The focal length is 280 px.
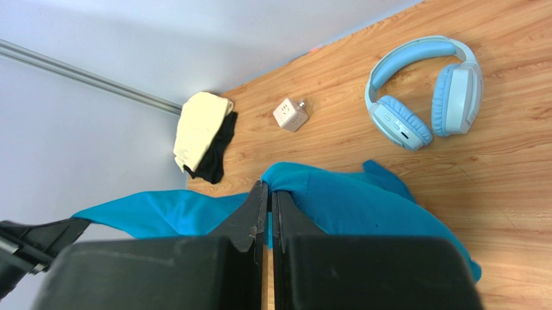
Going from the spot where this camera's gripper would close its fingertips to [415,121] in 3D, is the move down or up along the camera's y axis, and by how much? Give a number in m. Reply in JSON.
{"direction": "up", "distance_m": 0.069}

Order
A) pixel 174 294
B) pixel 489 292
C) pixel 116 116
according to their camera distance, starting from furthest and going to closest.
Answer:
pixel 116 116
pixel 489 292
pixel 174 294

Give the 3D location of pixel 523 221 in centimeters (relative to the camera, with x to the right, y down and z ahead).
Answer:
(35.8, 9.6, 39.3)

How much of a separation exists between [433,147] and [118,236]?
0.897 metres

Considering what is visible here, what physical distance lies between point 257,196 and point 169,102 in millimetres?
1028

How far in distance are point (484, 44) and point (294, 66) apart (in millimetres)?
421

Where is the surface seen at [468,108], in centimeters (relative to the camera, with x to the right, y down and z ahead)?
(28.9, -6.8, 40.4)

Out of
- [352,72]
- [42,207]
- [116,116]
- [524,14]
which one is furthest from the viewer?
[116,116]

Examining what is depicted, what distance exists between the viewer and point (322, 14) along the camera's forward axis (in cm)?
61.1

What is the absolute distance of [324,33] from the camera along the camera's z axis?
0.668 m

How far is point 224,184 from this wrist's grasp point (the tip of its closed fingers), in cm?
72.7

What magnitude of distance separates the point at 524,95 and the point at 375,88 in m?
0.229

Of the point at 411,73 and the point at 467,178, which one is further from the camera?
the point at 411,73

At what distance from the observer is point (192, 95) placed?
994 millimetres

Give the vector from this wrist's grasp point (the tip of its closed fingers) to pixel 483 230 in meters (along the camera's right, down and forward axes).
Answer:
(0.323, 0.100, 0.271)

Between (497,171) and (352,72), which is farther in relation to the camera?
(352,72)

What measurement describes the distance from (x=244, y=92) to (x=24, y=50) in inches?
23.99

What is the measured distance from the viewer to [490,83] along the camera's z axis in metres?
0.452

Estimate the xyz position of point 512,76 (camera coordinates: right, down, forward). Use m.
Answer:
(0.379, -0.123, 0.435)

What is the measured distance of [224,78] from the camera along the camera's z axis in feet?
2.876

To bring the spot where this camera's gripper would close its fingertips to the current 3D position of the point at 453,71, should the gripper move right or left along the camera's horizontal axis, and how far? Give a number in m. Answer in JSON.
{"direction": "right", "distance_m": 0.272}

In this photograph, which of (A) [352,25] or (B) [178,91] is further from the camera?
(B) [178,91]

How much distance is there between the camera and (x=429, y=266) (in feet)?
0.102

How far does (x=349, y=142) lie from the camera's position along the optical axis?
60.2 centimetres

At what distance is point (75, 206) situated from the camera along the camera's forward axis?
0.794 meters

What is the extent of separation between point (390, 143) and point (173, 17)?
1.791 ft

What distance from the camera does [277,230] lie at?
0.084 meters
